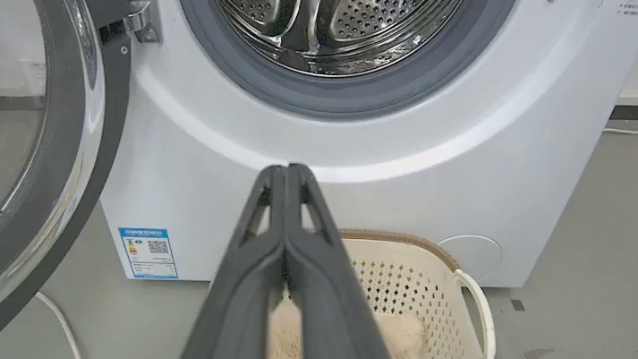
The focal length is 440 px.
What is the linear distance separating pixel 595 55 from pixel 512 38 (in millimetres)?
82

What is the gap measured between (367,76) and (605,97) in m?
0.255

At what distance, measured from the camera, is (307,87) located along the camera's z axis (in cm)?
50.1

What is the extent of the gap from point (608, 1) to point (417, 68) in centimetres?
18.6

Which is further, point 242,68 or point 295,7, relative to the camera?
point 295,7

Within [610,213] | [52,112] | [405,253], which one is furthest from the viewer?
[610,213]

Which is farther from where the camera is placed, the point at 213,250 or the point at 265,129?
the point at 213,250

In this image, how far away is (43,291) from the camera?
677 mm

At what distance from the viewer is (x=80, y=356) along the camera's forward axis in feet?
1.966

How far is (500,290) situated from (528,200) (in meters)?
0.218

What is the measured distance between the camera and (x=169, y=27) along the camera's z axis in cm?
43.5

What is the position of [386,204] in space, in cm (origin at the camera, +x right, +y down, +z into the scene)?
(8.4, 3.3, 56.7)

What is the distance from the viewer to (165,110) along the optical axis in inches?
18.77

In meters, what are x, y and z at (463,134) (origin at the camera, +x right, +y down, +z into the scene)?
(0.167, -0.052, 0.517)

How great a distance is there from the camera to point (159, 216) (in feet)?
1.891

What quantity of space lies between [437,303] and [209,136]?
36.1 centimetres

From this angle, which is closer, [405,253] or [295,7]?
[405,253]

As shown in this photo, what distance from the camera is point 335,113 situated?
1.654 feet

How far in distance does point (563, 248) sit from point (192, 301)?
0.637 meters

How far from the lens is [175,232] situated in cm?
59.5

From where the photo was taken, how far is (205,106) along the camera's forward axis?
49.3cm

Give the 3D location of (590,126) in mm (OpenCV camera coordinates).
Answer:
(302, -59, 494)

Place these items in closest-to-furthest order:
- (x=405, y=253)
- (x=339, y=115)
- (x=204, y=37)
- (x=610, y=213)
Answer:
(x=204, y=37) → (x=339, y=115) → (x=405, y=253) → (x=610, y=213)
